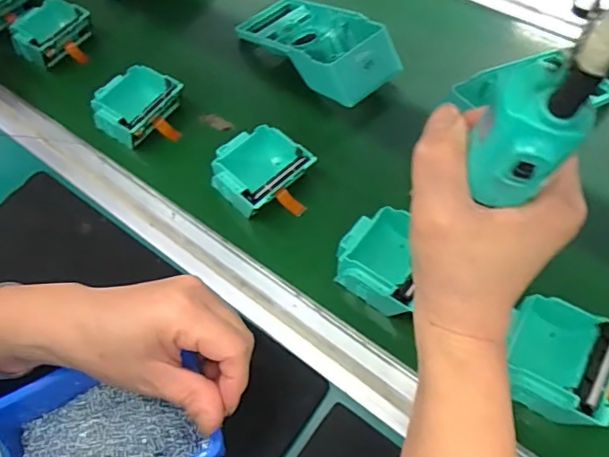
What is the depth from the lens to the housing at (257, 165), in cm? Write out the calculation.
Edge pixels: (211, 163), (315, 163)
Actual size across the line of sight ≈ 9.6 cm
Size in pixels = 315 − 211 = 104 px
Focal length ≈ 520 px
Depth = focal length × actual size ÷ size in pixels = 520 × 9.6 ÷ 104 = 48.0 cm
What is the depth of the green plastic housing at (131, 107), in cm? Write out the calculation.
Edge pixels: (90, 104), (179, 104)
Actual size across the line of sight ≈ 9.1 cm
Size in pixels = 179 − 90 = 89 px
Depth = focal length × actual size ÷ size in pixels = 520 × 9.1 ÷ 89 = 53.2 cm
